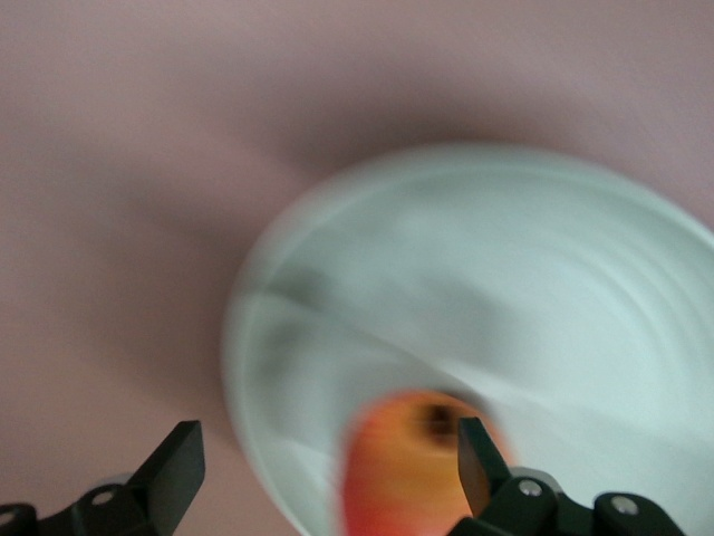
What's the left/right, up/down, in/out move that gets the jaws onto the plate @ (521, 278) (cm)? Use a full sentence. The end effector reaches the plate with its fingertips after moving 7.8 centimeters to the right, 5.4 centimeters up and 1.9 centimeters forward.
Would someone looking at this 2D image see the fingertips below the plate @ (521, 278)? Yes.
